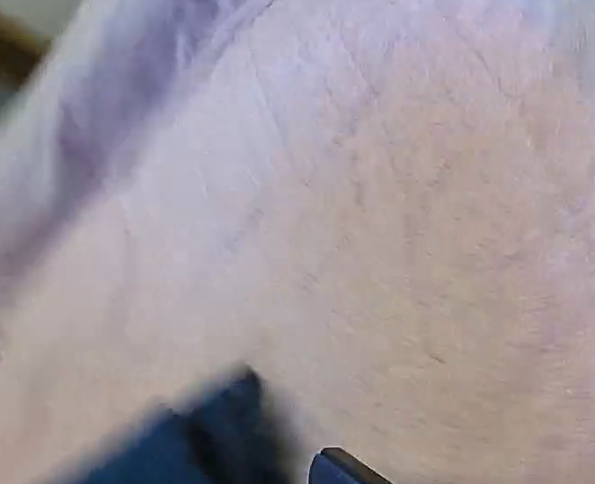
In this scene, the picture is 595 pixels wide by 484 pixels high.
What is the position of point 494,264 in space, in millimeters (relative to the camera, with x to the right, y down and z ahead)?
(76, 8, 252)

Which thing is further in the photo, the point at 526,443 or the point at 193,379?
the point at 193,379

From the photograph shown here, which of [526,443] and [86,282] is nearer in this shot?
[526,443]

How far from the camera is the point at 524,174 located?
262 millimetres

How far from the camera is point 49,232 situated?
65.7 cm

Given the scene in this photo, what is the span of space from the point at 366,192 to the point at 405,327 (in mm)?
96

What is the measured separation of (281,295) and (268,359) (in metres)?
0.04

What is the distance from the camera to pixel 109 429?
0.45m

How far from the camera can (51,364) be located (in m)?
0.58

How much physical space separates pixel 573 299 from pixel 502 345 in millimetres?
31

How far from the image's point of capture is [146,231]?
1.780 ft

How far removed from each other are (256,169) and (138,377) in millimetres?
164

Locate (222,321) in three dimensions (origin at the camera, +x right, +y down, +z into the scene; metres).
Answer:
(-0.044, 0.047, 0.395)

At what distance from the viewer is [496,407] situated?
0.22 meters

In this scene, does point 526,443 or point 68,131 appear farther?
point 68,131

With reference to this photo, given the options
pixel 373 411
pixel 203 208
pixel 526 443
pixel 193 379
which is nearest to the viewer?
pixel 526 443

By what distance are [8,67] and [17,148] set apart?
2.58 meters

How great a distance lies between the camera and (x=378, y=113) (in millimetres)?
373

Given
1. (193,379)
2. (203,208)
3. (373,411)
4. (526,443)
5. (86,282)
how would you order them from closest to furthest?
(526,443)
(373,411)
(193,379)
(203,208)
(86,282)

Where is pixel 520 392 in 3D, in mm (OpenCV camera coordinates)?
(76, 47, 211)

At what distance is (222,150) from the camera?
500 mm

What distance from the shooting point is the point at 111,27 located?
0.60 metres

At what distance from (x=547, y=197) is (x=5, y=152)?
0.64 metres
